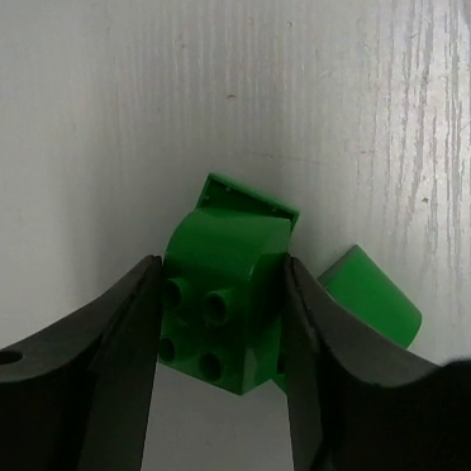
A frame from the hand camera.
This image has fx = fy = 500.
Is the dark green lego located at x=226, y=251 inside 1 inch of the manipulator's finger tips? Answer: Yes.
